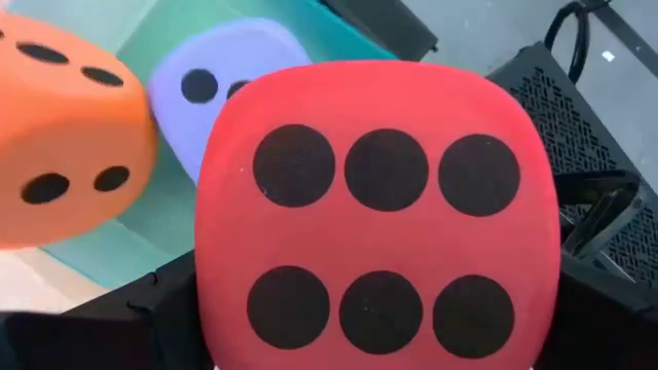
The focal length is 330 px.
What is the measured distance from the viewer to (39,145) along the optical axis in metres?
0.12

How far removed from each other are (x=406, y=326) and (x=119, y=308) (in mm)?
53

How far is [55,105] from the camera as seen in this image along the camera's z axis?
116 millimetres

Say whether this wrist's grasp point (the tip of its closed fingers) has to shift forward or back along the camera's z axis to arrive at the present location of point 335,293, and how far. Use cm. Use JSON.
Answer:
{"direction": "back", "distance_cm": 4.3}

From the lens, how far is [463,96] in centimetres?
6.7

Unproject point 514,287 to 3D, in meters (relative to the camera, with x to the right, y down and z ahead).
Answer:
(0.037, 0.020, 0.067)

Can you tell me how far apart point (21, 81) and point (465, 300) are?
0.15 m

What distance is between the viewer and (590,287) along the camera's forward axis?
66 millimetres

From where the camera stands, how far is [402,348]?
66 millimetres

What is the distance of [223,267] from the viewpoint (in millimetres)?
67

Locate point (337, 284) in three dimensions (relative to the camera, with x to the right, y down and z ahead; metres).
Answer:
(0.001, 0.019, 0.066)

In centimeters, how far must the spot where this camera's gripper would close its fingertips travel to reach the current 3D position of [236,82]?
9.8

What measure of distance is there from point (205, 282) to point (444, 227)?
5.0cm

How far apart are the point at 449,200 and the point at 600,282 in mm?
36

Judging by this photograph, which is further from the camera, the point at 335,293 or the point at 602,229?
the point at 602,229

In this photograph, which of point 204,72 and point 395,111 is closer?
point 395,111

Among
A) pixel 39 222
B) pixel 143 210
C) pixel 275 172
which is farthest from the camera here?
pixel 143 210

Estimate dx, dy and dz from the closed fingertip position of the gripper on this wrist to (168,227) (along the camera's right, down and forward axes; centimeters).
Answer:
(-12.1, 0.9, 11.6)

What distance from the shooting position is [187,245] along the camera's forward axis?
226 mm

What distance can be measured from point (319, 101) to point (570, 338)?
73 mm

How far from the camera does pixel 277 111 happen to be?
0.219 feet

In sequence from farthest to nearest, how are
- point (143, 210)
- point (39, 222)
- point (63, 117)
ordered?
point (143, 210) > point (39, 222) > point (63, 117)

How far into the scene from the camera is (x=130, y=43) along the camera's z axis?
23.1 centimetres

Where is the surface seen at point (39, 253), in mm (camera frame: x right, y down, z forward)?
(-195, 45, 221)

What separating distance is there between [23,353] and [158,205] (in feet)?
0.67

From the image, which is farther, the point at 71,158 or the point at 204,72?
the point at 204,72

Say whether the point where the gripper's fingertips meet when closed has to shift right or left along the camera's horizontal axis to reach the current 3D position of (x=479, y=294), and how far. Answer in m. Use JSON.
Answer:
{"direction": "right", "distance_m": 0.019}
